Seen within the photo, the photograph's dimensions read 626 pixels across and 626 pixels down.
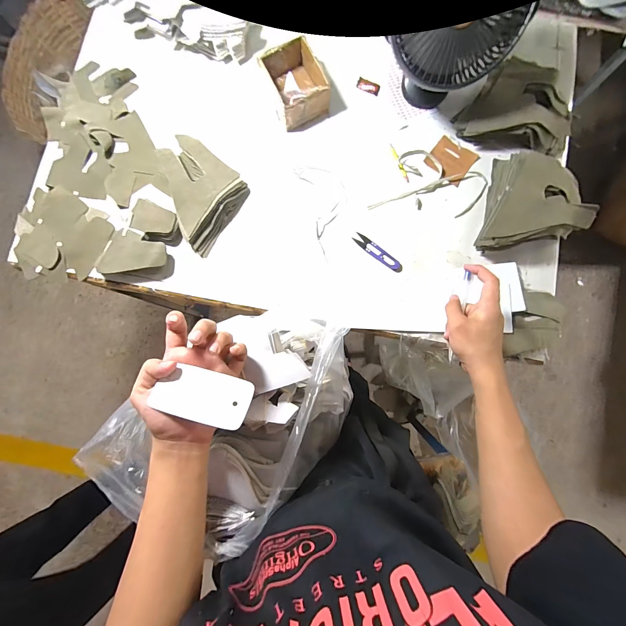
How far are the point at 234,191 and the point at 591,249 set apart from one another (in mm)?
1682

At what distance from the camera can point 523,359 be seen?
0.529 metres

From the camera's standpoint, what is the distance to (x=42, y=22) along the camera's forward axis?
1058 mm

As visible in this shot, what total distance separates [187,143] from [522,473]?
2.375 ft

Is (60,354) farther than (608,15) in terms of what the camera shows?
Yes

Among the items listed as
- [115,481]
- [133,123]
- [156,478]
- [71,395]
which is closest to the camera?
[156,478]

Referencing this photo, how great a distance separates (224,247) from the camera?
573 mm

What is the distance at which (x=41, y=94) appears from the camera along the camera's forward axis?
110.8 cm

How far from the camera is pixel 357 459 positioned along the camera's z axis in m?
0.448

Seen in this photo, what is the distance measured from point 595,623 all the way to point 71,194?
895 mm

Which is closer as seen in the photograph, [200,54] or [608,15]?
[200,54]

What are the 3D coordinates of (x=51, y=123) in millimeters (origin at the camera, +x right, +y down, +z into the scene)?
(-526, -381, 597)

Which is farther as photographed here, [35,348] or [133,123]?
[35,348]

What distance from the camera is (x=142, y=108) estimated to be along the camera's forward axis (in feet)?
1.983

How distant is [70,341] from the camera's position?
1.453 m

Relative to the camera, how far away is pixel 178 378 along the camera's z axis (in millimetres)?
326

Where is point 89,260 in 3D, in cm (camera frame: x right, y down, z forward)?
(-42.8, -10.0, 56.9)

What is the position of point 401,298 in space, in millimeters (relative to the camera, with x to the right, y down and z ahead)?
(165, -28, 550)

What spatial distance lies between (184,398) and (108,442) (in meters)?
0.160

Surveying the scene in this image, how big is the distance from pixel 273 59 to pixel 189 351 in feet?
1.944

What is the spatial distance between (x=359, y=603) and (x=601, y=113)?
87.85 inches

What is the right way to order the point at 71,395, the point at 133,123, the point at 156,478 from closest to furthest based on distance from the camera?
the point at 156,478 < the point at 133,123 < the point at 71,395

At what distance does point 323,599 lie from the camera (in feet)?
0.747
